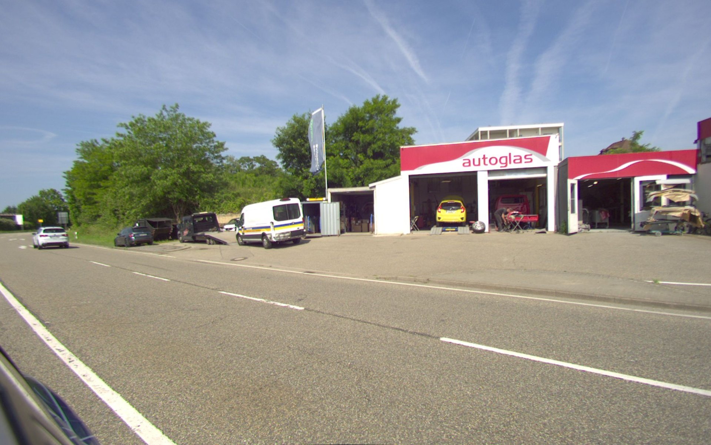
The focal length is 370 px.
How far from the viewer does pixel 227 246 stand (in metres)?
23.8

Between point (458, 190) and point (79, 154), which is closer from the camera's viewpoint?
point (458, 190)

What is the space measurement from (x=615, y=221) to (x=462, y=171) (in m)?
9.51

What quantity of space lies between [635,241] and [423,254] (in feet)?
26.8

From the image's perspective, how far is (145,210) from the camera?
3604cm

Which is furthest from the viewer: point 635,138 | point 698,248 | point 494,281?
point 635,138

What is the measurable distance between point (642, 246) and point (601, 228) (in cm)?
677

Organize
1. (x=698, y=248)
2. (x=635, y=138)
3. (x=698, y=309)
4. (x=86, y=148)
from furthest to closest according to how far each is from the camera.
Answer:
(x=86, y=148)
(x=635, y=138)
(x=698, y=248)
(x=698, y=309)

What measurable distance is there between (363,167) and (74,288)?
23.1 m

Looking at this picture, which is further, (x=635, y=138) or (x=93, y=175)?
(x=93, y=175)

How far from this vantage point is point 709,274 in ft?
29.0

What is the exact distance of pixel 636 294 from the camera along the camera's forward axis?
715 cm

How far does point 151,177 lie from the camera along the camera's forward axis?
35.4 meters

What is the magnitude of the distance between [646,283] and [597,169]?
34.0 ft

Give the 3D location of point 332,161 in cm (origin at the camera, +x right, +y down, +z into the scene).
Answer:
(-145, -484, 3073)

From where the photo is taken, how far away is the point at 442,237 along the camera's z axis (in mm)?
18913

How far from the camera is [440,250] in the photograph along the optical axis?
1521 cm

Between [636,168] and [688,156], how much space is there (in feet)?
6.35

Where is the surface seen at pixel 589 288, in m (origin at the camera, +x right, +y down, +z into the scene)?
(5.12, 1.39, 7.91)

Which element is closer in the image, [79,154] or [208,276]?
[208,276]

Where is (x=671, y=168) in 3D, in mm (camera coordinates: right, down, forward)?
(13890, -2206, 15945)

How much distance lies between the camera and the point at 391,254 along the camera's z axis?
49.4 ft

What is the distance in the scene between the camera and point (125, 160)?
33.7 meters
